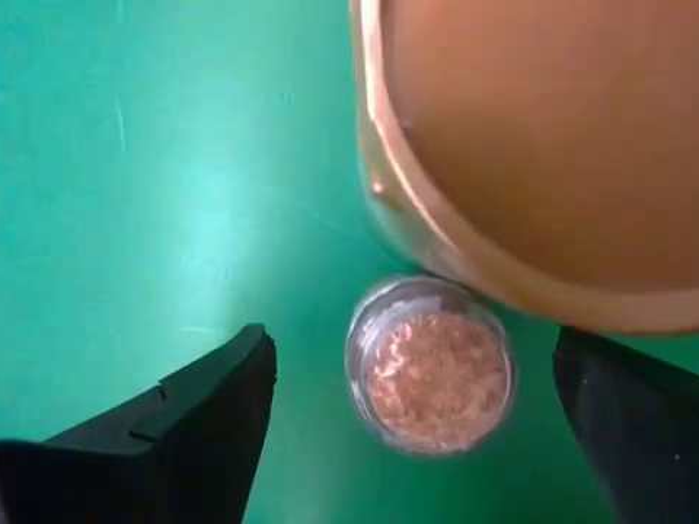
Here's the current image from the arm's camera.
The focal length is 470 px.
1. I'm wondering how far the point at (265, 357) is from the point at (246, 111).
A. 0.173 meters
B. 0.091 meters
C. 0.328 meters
B.
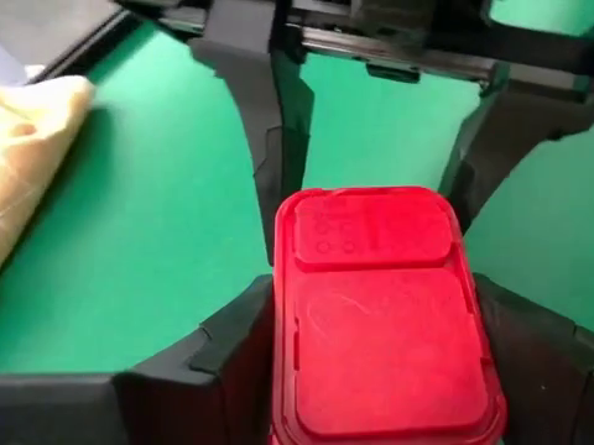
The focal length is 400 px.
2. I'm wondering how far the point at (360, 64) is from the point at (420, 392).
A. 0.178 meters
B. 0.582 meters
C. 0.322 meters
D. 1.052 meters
C.
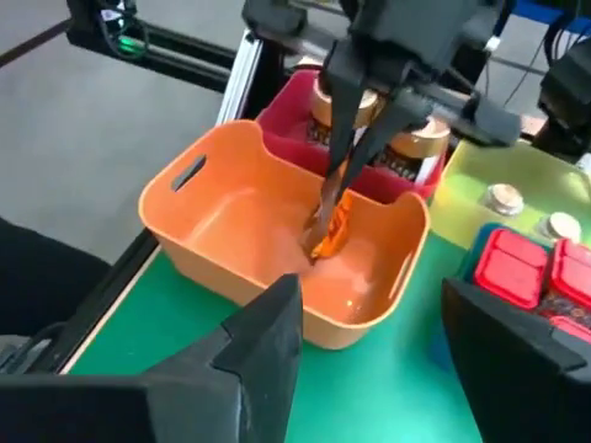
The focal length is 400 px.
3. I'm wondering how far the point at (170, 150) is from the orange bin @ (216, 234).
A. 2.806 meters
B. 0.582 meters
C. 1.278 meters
C.
